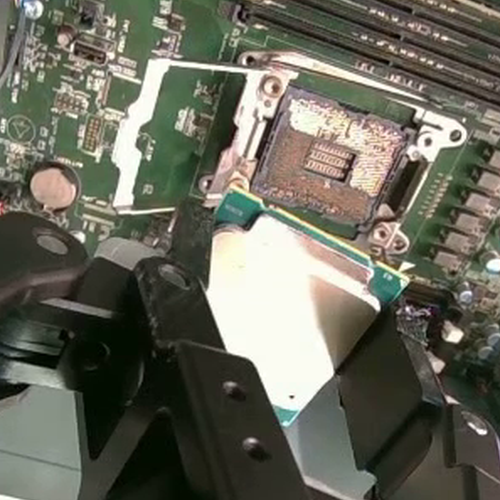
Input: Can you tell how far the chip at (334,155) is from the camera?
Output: 29.0 cm.
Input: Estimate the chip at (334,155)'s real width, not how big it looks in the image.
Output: 5.9 cm.
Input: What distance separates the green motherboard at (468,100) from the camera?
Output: 27.7 cm.
